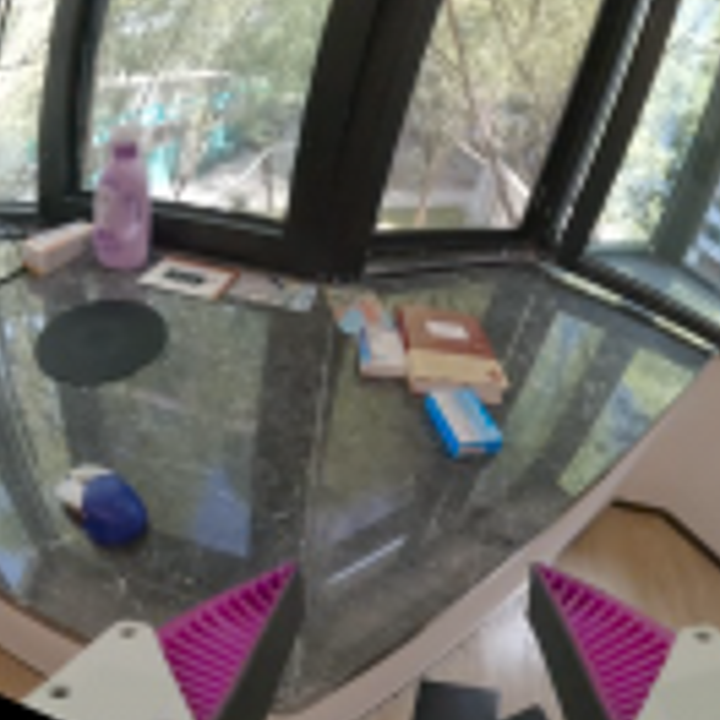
The distance from the camera to the pink bottle at pixel column 122, row 199 is 74 cm.
The image puts the spot at column 537, row 384 at a depth of 78 cm.
The z-distance from the camera to the spot at column 368, row 188 is 80 cm.
Measured from the camera, the spot at column 139, row 106 is 79 cm away.
When the spot at column 379, row 242 and the spot at column 117, row 411 are compared by distance to the camera, the closer is the spot at column 117, row 411.
The range from the camera to the spot at column 542, row 264 is 129 cm.
Along the camera's viewing axis, the spot at column 237, row 428 is 56 cm out.
